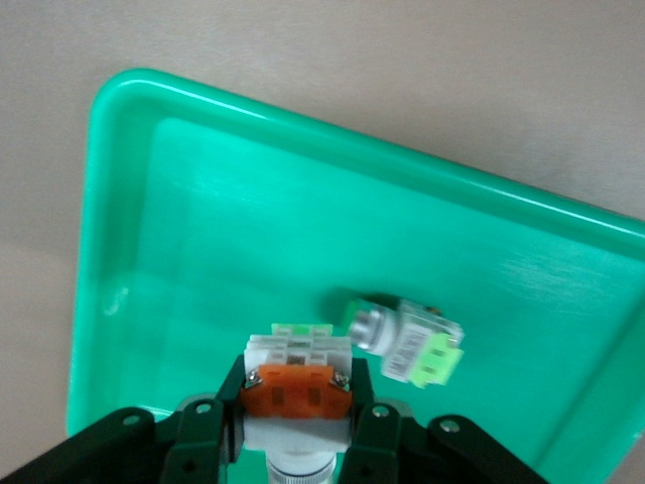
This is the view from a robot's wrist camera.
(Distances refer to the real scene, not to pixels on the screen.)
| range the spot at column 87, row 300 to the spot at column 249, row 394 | 14.3 centimeters |
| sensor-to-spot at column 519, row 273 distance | 22.7 centimeters |
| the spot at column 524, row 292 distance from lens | 23.1 centimeters |
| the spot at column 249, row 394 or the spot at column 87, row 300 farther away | The spot at column 87, row 300 |
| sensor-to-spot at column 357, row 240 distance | 22.4 centimeters |
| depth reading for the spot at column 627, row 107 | 19.5 centimeters |
